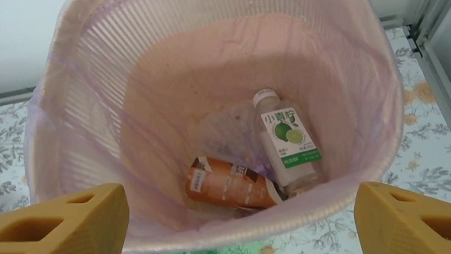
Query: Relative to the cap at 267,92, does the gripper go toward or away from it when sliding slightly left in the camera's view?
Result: away from
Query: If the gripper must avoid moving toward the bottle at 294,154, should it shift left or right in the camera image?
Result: left
